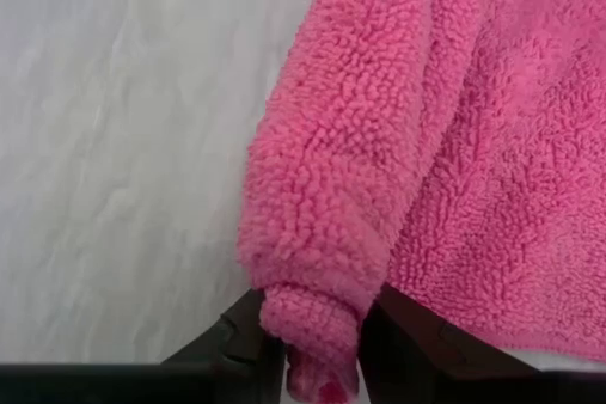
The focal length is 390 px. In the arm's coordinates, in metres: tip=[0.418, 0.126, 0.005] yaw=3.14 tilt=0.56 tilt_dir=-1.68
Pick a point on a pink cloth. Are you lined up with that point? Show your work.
Pink cloth: pixel (455, 179)
Where the gripper would land: (324, 282)
Gap right in the image ≈ 0.039 m
Gap up in the image ≈ 0.030 m
Image right, in the arm's axes = (cos(yaw), sin(yaw)) = (cos(3.14), sin(3.14)) = (-1.000, 0.002)
Image up, in the arm's axes = (-sin(yaw), cos(yaw)) = (-0.002, -1.000)
Move = gap right · image right + gap up · image up = 0.039 · (-1.000, 0.002) + 0.030 · (-0.002, -1.000) = (-0.039, -0.030) m
Target = tip + move = (0.418, 0.126) + (-0.039, -0.030) = (0.379, 0.096) m
Length of the move = √((-0.039)² + (-0.030)²) = 0.049 m
Lined up (within 0.02 m)? 0.049 ≥ 0.02, so no
